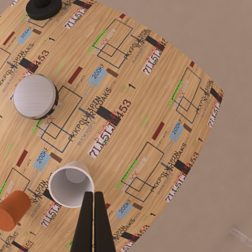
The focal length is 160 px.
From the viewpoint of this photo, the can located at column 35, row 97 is 23 cm away.
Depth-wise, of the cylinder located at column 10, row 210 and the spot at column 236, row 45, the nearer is the cylinder located at column 10, row 210.
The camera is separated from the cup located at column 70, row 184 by 26 cm.
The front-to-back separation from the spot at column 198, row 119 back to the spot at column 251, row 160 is 106 cm.
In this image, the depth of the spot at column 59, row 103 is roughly 27 cm.
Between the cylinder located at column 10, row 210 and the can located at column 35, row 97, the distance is 20 cm.
